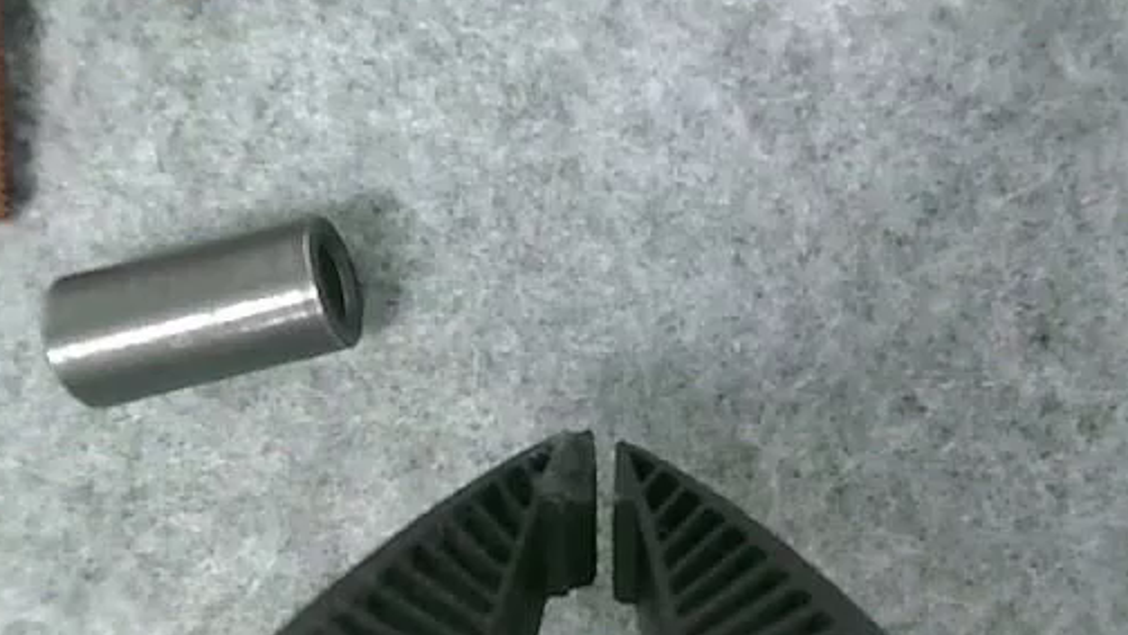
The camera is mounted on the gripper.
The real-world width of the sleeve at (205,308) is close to 0.017 m.
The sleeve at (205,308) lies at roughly 0.125 m from the camera.
